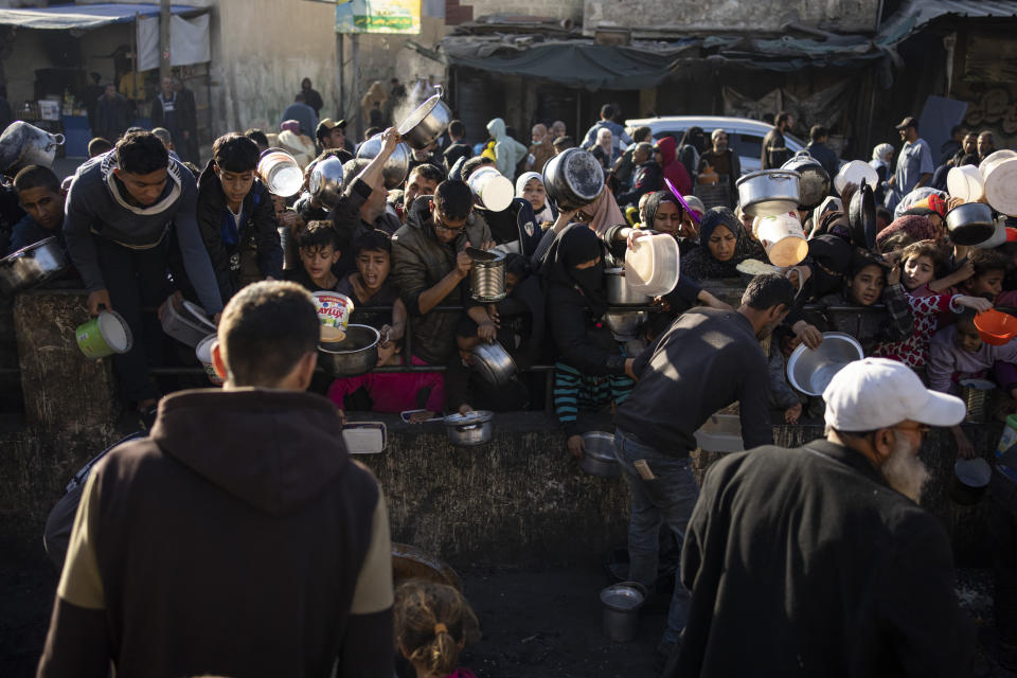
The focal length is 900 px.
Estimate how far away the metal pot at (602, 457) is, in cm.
464.5
